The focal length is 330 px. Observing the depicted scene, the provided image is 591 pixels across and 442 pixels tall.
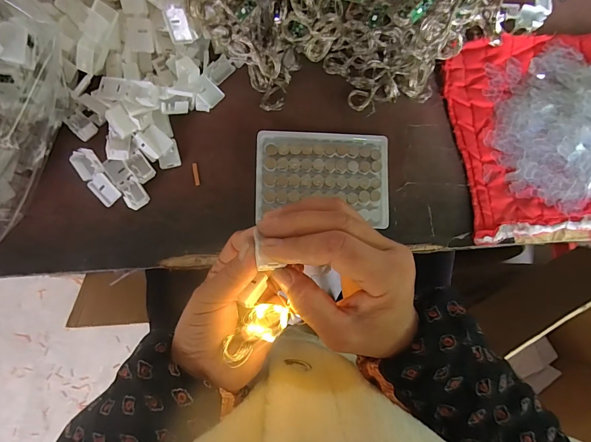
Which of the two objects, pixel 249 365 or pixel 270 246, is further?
pixel 249 365

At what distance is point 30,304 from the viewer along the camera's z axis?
0.946 meters

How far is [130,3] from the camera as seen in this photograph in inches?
11.12

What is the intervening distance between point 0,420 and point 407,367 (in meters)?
1.225

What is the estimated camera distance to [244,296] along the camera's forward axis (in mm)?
234

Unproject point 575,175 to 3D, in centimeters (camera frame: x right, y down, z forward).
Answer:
(28.9, -4.8, 34.2)

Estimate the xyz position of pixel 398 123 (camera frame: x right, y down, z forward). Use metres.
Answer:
(0.107, -0.101, 0.344)

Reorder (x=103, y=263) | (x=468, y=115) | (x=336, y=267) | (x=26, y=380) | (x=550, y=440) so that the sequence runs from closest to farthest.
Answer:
(x=336, y=267) → (x=550, y=440) → (x=103, y=263) → (x=468, y=115) → (x=26, y=380)

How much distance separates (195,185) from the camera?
32.3cm

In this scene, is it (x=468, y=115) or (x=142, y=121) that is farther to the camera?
(x=468, y=115)

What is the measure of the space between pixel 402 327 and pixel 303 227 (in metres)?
0.093

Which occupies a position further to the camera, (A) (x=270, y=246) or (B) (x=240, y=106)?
(B) (x=240, y=106)

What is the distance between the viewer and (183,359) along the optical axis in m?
0.229

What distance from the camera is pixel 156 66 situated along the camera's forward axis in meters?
0.309

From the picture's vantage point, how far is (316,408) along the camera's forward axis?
8.65 inches

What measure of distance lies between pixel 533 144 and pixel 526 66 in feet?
0.286

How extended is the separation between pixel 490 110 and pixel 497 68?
4.9 cm

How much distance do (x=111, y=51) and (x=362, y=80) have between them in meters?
0.228

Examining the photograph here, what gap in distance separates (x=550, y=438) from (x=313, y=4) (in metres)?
0.383

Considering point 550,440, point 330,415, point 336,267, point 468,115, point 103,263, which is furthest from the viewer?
point 468,115

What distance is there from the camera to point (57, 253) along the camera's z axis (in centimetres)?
30.5

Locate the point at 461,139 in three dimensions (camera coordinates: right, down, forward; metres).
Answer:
(0.172, -0.085, 0.345)

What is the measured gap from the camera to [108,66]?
1.002ft
